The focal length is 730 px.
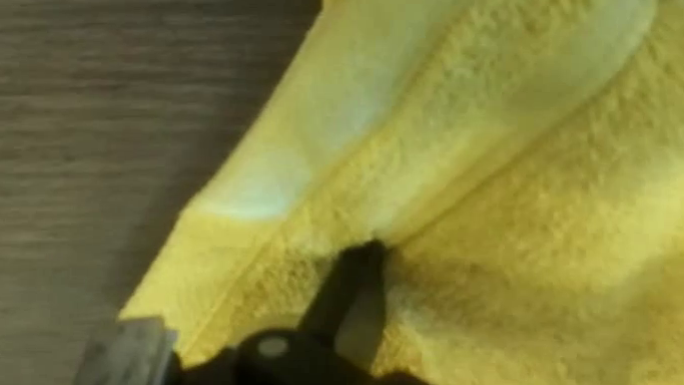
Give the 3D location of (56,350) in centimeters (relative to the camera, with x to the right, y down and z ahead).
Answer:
(-6.6, 3.7, 18.7)

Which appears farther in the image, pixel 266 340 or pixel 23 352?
pixel 23 352

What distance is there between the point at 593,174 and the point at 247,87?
66 millimetres

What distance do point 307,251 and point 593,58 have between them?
6.3 cm

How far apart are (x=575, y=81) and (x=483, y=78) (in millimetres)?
15

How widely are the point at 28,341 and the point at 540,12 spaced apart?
142mm

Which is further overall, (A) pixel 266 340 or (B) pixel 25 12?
(B) pixel 25 12

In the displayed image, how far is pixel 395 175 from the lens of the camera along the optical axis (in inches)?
5.21

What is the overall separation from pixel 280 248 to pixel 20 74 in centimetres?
5.7

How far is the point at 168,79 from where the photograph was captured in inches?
5.62

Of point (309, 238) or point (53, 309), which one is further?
point (53, 309)

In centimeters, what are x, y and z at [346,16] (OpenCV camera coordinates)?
(0.1, -2.8, 11.8)

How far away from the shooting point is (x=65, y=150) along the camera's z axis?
0.15 meters

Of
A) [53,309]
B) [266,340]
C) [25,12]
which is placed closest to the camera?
[266,340]

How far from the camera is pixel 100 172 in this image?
6.15 inches

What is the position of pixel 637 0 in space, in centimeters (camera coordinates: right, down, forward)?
(4.7, -3.1, 11.2)

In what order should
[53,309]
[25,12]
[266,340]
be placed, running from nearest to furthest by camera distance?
[266,340], [25,12], [53,309]

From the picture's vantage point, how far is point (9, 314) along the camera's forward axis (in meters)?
0.18

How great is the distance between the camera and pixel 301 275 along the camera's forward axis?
14.3cm

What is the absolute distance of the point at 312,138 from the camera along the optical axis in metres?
0.13

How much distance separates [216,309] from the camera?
5.77 inches

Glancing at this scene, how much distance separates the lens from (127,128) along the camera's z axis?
150 mm

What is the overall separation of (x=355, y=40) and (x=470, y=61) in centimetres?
1.9
